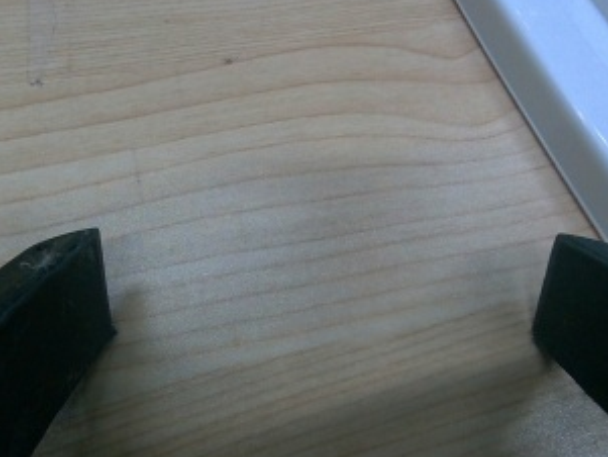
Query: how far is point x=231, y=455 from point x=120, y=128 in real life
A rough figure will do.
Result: Approx. 3 inches
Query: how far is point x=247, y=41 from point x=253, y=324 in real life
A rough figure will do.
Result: Approx. 3 inches
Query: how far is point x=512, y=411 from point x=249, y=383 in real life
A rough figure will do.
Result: Approx. 2 inches
